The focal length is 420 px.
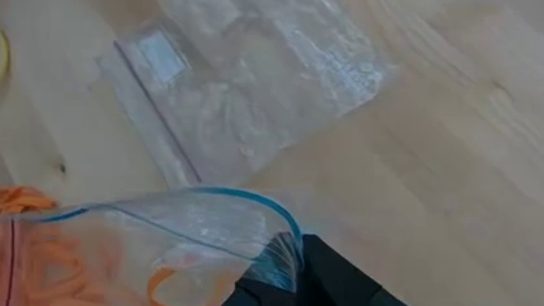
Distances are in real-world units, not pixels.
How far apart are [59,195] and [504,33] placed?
32.5 centimetres

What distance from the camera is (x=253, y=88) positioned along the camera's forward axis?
300 millimetres

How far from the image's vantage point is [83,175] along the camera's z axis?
0.30m

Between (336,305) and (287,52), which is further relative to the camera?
(287,52)

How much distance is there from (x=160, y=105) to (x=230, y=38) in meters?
0.07

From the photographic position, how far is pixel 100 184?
0.964ft

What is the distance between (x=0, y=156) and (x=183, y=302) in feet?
0.65

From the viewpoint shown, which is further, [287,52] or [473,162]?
[287,52]

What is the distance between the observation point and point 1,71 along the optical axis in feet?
1.15

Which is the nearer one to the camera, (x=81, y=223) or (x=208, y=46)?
(x=81, y=223)

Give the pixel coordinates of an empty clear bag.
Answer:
(243, 64)

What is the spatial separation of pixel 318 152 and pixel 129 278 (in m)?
0.15

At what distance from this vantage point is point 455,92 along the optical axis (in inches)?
10.77

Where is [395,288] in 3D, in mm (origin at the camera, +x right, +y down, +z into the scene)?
(70, 77, 236)

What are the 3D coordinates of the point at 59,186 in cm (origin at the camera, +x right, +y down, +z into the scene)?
(-15.8, 2.4, 30.0)

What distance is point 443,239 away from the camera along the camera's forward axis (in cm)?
24.2

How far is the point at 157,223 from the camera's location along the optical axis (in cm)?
27.3

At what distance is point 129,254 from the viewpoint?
26.8 centimetres
